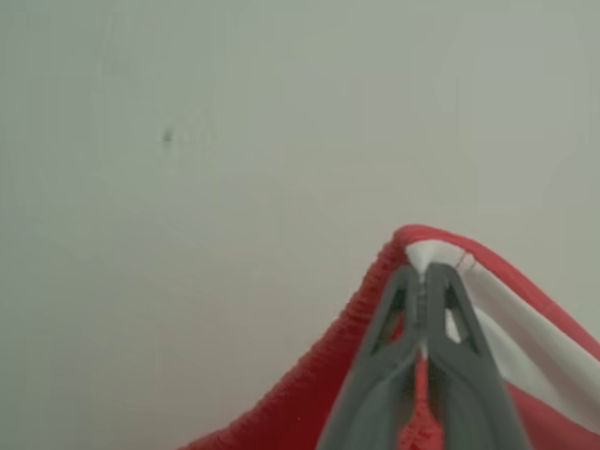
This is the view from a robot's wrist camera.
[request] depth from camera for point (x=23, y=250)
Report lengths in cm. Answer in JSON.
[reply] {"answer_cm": 30.7}
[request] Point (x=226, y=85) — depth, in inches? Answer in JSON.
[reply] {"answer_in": 12.6}
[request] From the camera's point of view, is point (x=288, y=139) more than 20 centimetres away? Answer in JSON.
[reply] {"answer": true}
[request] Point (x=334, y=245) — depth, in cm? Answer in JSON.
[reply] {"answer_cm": 36.8}
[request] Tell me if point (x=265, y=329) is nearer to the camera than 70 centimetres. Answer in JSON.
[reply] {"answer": true}
